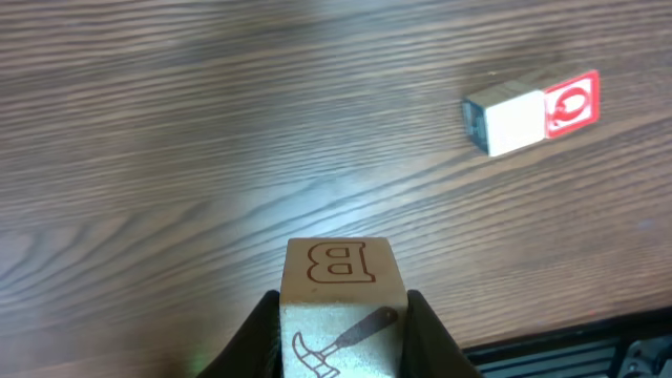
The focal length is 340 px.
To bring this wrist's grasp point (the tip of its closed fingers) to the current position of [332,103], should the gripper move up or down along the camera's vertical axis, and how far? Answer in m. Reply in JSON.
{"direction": "up", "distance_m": 0.084}

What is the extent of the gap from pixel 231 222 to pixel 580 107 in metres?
0.218

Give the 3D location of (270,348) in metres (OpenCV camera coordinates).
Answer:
(-0.015, 0.036, 0.076)

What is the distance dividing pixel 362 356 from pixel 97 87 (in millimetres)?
192

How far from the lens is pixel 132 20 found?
0.168 m

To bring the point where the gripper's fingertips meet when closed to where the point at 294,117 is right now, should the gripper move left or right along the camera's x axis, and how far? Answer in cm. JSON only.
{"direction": "left", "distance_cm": 2.4}

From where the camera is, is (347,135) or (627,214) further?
(627,214)

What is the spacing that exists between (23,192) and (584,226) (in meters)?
0.388

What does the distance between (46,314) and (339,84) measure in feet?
0.885

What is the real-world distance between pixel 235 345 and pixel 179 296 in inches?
8.66

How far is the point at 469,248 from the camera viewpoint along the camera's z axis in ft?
0.861

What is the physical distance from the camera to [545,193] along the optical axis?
9.65 inches

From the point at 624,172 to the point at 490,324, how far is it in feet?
0.539

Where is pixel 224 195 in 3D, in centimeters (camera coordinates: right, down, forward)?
(-7.3, 0.4, 21.9)

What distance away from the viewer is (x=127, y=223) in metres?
0.221

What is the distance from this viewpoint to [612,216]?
262mm

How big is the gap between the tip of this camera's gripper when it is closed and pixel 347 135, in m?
0.132

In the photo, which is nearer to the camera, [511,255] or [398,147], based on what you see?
[398,147]

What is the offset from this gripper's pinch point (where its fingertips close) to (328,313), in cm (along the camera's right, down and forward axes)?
(-0.1, -0.5, -1.6)

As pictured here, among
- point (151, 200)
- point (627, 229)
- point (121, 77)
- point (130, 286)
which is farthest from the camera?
point (627, 229)

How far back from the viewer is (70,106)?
0.602 feet

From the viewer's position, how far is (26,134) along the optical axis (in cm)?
18.8

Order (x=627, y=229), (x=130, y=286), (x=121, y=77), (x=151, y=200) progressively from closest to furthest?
1. (x=121, y=77)
2. (x=151, y=200)
3. (x=130, y=286)
4. (x=627, y=229)

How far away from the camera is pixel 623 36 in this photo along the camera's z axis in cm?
19.7

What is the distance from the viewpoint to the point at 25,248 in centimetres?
22.1

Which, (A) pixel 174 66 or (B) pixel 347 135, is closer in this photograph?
(A) pixel 174 66

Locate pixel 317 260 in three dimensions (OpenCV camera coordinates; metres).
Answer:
(-0.006, 0.020, 0.095)
